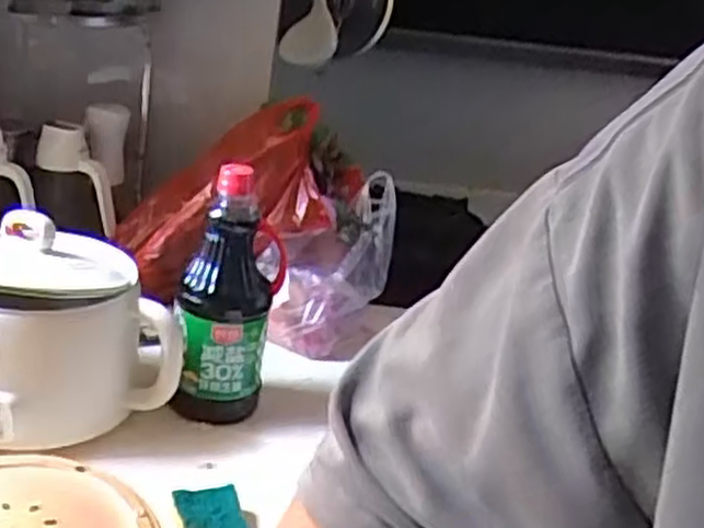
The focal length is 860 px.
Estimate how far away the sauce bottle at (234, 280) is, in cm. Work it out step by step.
Endpoints: (251, 167), (196, 421)
Actual span: about 25.6 cm
Span in pixels = sqrt((251 - 196)^2 + (421 - 167)^2) = 260 px
Distance from the camera = focal length * actual span / span in pixels = 860 * 25.6 / 260 = 84.7 cm
